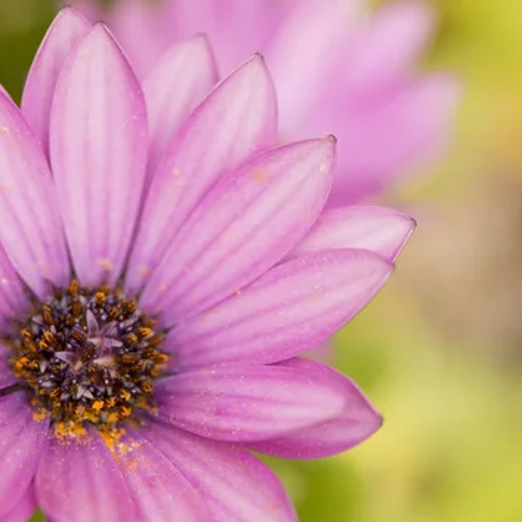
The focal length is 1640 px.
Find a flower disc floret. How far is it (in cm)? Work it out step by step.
Location: (87, 360)
Opposite edges: (30, 315), (154, 410)
Span in pixels = √((154 - 30)² + (410 - 315)²) = 156 px
Actual span ≈ 1.5 cm
Depth = focal length × actual span / span in pixels = 1640 × 1.5 / 156 = 15.8 cm
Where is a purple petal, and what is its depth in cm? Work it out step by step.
Location: (98, 156)
Opposite edges: (98, 25), (98, 283)
Span in pixels = 283 - 25 = 258 px
Actual span ≈ 2.3 cm
Depth = focal length × actual span / span in pixels = 1640 × 2.3 / 258 = 14.6 cm
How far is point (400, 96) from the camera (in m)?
0.20
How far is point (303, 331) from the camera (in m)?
0.14
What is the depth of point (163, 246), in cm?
15.1
